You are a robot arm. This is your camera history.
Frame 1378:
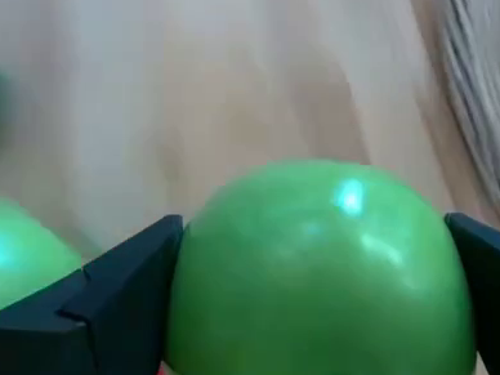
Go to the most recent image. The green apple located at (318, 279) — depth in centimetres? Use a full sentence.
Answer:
The camera sees the green apple located at (318, 279) at a depth of 6.9 centimeters.
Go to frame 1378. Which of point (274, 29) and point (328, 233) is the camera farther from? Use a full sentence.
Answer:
Of point (274, 29) and point (328, 233), the one farther from the camera is point (274, 29).
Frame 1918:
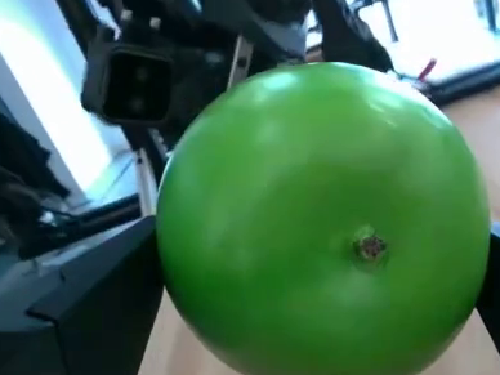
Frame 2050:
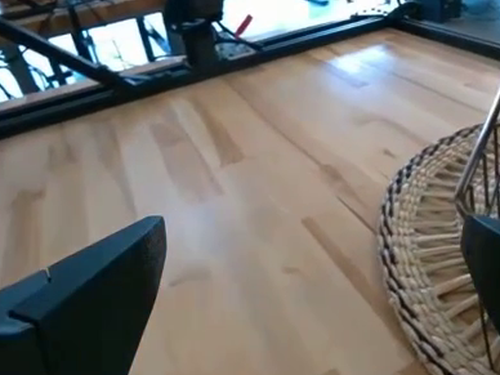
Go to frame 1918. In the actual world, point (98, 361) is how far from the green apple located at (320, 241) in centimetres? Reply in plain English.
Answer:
Straight-line distance, point (98, 361) to the green apple located at (320, 241): 4.3 centimeters.
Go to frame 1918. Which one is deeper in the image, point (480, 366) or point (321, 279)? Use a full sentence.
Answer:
For point (321, 279) versus point (480, 366), the deeper object is point (480, 366).
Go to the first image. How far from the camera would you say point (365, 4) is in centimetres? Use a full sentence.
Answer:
Relative to the camera, point (365, 4) sits at a depth of 20.9 centimeters.
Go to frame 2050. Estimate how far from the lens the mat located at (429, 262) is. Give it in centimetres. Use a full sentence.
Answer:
The mat located at (429, 262) lies at roughly 29.7 centimeters from the camera.
